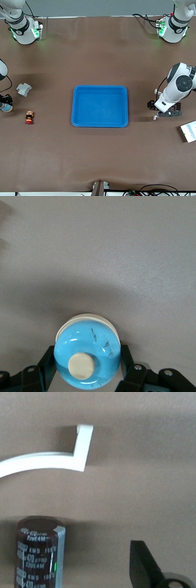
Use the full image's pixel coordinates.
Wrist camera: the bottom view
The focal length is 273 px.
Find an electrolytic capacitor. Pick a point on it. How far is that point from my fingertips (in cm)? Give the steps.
Where the fingertips would meet: pixel (49, 555), depth ≈ 16.4 cm
Electrolytic capacitor: pixel (39, 563), depth ≈ 15.3 cm
Forward = object depth − fingertip depth = 15.3 − 16.4 = -1.1 cm
Right of the fingertips ≈ -0.5 cm
Down from the fingertips ≈ 0.0 cm
Straight-line distance = √(forward² + right² + down²) = √((-1.1)² + (-0.5)² + 0.0²) = 1.2 cm
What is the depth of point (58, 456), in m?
0.15
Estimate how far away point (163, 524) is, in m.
0.18
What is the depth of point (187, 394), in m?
0.17
